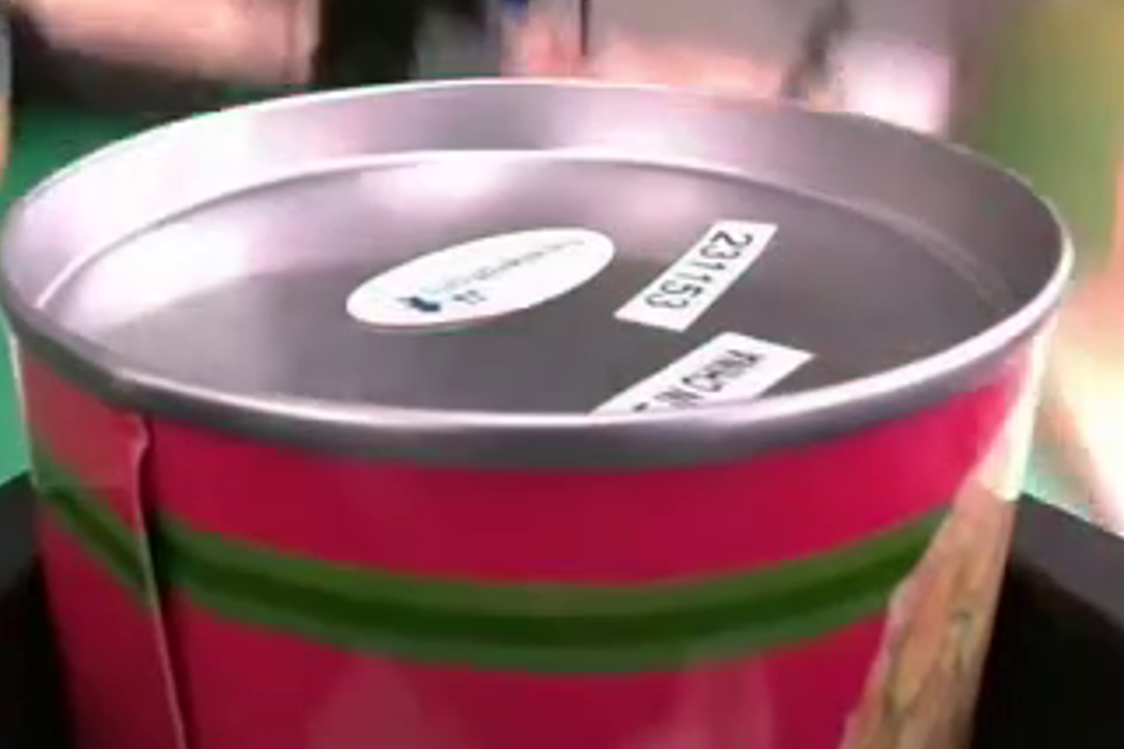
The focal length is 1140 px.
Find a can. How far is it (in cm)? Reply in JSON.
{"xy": [530, 362], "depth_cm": 7.8}
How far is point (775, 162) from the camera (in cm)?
10.4
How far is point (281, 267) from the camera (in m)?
0.10
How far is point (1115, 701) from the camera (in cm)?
6.8
